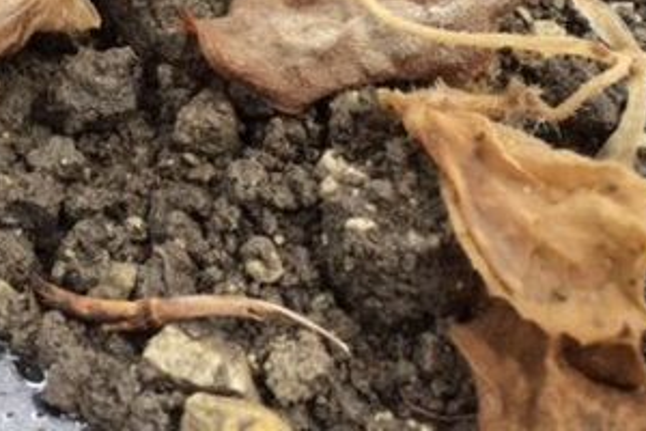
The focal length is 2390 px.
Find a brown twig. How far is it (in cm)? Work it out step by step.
Pixel: (169, 311)
Opposite edges: (37, 296), (349, 348)
Apparent span = √((349 - 37)² + (348 - 296)²) = 316 px
Real span ≈ 3.3 cm
Distance from the camera = focal length · real span / apparent span = 2390 · 3.3 / 316 = 25.0 cm
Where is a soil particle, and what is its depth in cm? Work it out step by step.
Pixel: (201, 363)
Opposite edges: (149, 343), (255, 384)
Apparent span = √((255 - 149)² + (384 - 343)²) = 114 px
Real span ≈ 1.2 cm
Distance from the camera = focal length · real span / apparent span = 2390 · 1.2 / 114 = 25.2 cm
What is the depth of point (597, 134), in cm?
25.4
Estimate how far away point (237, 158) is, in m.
0.256
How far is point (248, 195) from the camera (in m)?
0.251
